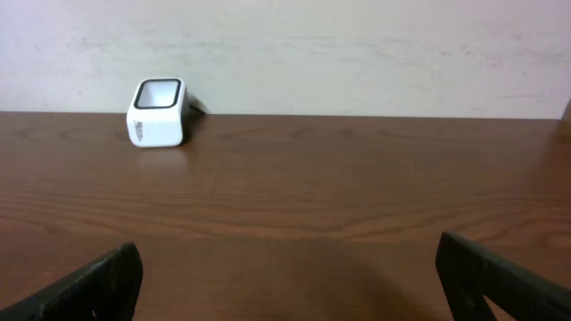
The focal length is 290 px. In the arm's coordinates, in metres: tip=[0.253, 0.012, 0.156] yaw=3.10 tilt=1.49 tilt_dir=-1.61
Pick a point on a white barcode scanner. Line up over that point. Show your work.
White barcode scanner: at (159, 110)
Where the gripper would land: below the picture
Offset right in the picture ~ -0.204 m
Offset up in the picture ~ 0.380 m
Picture right, in the arm's axes = (cos(yaw), sin(yaw)) = (cos(3.10), sin(3.10)) = (-0.999, 0.042)
Picture up, in the arm's axes = (-sin(yaw), cos(yaw)) = (-0.042, -0.999)
Move = offset right * picture right + offset up * picture up = -0.204 * (-0.999, 0.042) + 0.380 * (-0.042, -0.999) = (0.188, -0.388) m
New position = tip + move = (0.253, 0.012) + (0.188, -0.388) = (0.441, -0.376) m
Distance to move = sqrt(0.188**2 + (-0.388)**2) = 0.431 m
Lined up already (within 0.02 m)? 0.431 >= 0.02, so no
